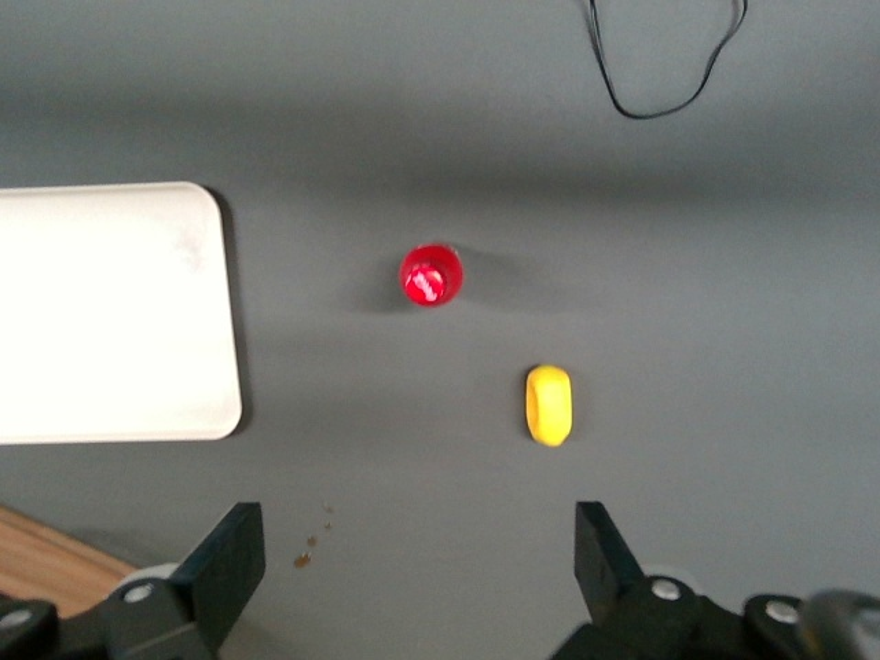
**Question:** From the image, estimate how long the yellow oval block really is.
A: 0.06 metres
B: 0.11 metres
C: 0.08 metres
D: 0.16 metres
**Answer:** C

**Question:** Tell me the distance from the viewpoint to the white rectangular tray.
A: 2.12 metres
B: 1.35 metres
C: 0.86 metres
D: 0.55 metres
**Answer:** D

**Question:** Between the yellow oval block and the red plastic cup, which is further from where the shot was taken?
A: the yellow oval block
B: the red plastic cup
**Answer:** A

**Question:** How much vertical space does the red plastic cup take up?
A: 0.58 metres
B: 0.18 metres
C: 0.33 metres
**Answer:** B

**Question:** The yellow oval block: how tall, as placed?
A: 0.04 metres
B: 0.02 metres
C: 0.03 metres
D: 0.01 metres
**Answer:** A

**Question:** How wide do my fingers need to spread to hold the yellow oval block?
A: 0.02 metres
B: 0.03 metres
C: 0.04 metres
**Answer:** C

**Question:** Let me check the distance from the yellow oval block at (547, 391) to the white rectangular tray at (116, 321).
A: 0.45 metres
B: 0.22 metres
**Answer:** A

